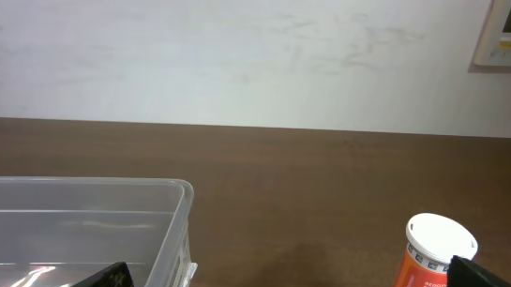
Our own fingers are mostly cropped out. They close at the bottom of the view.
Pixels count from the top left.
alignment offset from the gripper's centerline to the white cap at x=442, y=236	8.6 centimeters right and 2.7 centimeters down.
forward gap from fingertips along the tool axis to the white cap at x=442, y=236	5.8 centimeters.
